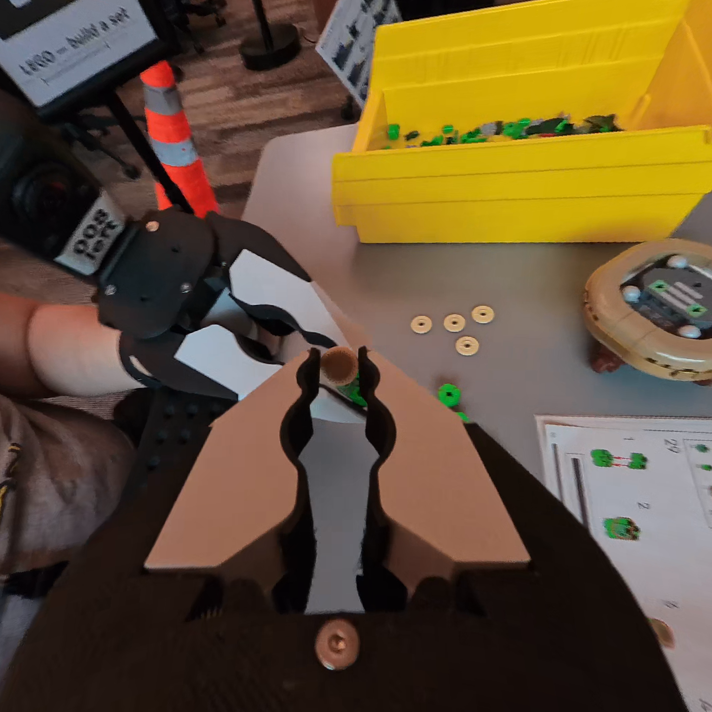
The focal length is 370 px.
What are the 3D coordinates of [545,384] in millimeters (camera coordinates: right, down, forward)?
(140, 23, 283)

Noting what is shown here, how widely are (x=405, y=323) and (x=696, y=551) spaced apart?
239 mm

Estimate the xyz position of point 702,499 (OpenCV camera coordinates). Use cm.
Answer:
(20.7, 8.7, 22.6)

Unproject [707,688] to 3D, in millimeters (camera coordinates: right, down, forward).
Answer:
(168, 160, 173)

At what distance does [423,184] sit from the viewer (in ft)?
1.045

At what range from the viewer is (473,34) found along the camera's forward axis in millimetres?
398

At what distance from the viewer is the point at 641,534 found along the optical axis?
0.723ft

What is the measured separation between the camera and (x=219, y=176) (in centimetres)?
183.3

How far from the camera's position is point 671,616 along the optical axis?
0.639 feet

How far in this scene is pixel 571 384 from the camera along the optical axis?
0.916ft

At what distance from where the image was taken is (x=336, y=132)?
513mm

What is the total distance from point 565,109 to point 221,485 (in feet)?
1.715

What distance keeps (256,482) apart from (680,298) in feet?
0.926

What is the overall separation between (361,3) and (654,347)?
4.529ft

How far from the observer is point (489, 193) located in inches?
12.43

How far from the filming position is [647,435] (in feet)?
0.823

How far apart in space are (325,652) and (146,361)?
0.571ft

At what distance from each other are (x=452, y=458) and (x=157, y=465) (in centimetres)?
26.6
